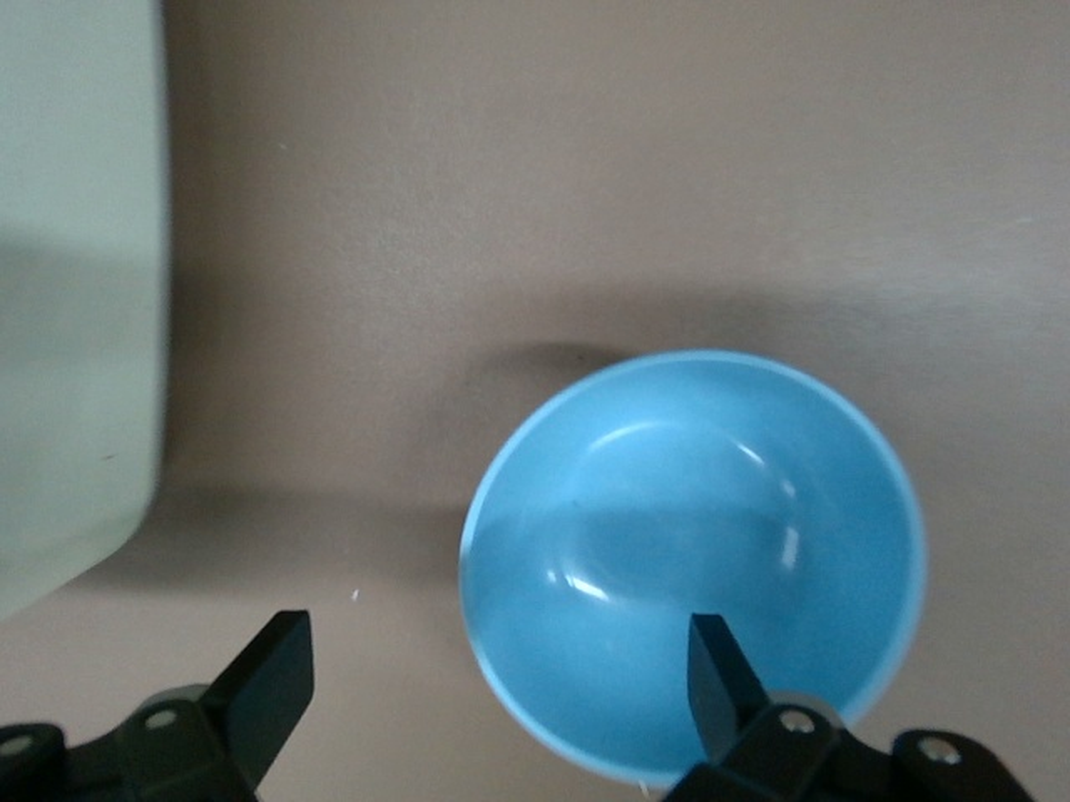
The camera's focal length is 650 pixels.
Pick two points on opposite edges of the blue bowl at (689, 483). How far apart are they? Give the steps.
Actual size ~ 14.0 cm
Edge pixels: (468, 634), (908, 483)
Size in the image = sqrt((908 - 468)**2 + (634 - 483)**2) = 465 px
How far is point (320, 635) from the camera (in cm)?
24.8
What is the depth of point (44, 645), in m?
0.249
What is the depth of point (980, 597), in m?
0.247
